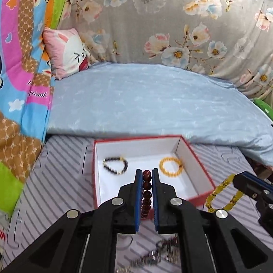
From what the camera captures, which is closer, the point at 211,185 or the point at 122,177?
the point at 211,185

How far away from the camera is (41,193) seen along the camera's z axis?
27.0cm

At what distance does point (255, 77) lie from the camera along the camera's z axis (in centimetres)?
85.3

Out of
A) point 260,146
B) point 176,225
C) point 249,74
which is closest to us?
point 176,225

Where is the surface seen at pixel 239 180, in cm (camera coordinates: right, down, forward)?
(11.8, 5.1, 13.3)

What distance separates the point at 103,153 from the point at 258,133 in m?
0.66

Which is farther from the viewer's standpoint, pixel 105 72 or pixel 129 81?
pixel 105 72

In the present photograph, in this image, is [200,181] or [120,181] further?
[120,181]

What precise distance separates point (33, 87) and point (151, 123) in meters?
0.52

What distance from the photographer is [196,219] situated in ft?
0.20

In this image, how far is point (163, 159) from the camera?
1.293 ft

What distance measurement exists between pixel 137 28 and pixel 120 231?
111.5 centimetres

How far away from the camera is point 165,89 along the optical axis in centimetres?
74.5

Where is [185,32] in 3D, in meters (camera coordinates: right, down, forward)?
(0.338, -0.756, 0.824)

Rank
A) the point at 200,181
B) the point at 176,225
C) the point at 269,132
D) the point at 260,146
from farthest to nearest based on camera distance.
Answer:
the point at 269,132 > the point at 260,146 > the point at 200,181 > the point at 176,225

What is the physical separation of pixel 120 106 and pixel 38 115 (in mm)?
300

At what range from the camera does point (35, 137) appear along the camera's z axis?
0.37 m

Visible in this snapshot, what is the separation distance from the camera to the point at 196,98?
70.5 centimetres

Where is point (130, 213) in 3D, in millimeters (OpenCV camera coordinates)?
(-4, 42, 73)

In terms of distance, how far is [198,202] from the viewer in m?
0.26

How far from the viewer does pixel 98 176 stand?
1.094ft

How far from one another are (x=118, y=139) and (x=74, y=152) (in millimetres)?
137

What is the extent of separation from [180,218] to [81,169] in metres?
0.32
